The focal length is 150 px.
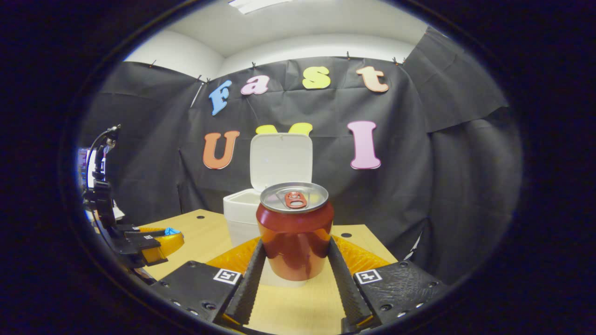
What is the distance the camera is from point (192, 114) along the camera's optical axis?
0.908 m

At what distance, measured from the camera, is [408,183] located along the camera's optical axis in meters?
0.670

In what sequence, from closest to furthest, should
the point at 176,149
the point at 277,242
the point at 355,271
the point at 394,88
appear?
the point at 355,271 < the point at 277,242 < the point at 394,88 < the point at 176,149

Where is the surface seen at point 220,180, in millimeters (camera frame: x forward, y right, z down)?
(885, -530, 58)

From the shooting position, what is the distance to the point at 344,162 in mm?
760

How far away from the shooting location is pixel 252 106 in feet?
2.952

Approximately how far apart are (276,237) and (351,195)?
73.4 centimetres

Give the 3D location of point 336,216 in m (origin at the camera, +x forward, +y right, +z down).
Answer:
(0.793, 0.208, 0.278)

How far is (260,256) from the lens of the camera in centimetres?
10.4

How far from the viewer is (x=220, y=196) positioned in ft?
2.891

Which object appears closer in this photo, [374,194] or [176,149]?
[374,194]

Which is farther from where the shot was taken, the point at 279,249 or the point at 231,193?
the point at 231,193

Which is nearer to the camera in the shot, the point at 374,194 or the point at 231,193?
the point at 374,194

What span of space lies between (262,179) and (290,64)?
1077 mm

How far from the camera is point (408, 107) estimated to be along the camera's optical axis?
643mm

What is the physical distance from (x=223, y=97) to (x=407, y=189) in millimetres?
1504

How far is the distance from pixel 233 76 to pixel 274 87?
50.9 cm

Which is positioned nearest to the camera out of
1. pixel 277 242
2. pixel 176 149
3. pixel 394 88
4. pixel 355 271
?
pixel 355 271

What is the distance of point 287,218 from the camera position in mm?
95

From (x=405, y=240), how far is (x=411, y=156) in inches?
23.00

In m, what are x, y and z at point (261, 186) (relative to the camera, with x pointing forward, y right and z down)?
(0.458, -0.121, 0.050)

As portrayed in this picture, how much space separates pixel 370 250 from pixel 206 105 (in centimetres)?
157.4

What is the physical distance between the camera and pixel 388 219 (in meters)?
0.705
